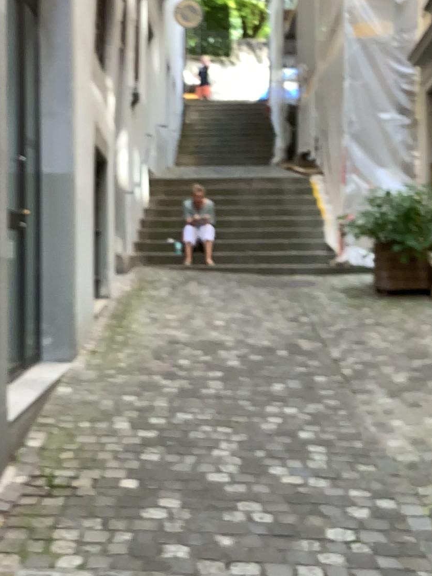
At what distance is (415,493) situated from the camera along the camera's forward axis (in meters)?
3.51

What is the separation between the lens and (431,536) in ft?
10.2

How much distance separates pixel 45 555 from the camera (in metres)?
2.82

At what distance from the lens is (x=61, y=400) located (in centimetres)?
463

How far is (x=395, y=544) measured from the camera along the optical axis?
3041 millimetres

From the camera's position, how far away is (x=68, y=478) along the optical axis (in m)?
3.53

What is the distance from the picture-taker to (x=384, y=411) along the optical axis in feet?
15.2

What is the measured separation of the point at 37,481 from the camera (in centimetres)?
347

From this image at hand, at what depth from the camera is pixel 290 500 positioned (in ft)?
11.1
